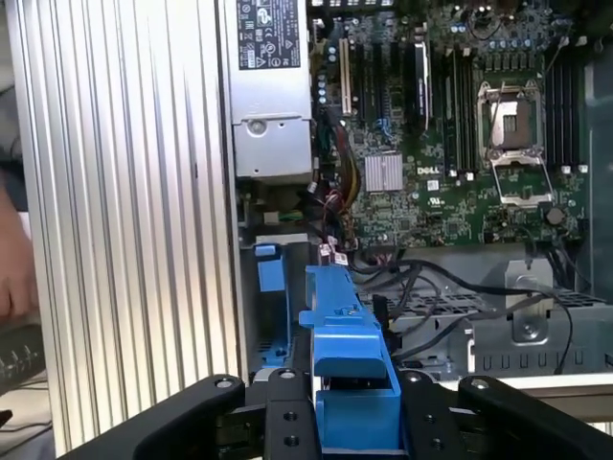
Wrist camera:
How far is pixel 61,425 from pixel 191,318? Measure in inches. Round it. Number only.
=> 9
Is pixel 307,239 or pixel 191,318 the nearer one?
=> pixel 307,239
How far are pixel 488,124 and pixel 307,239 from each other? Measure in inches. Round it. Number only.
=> 11
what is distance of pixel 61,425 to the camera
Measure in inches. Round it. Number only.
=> 20
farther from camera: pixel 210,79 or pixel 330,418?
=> pixel 210,79
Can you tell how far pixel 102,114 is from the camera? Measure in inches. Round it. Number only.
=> 19
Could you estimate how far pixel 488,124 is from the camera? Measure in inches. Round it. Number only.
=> 18
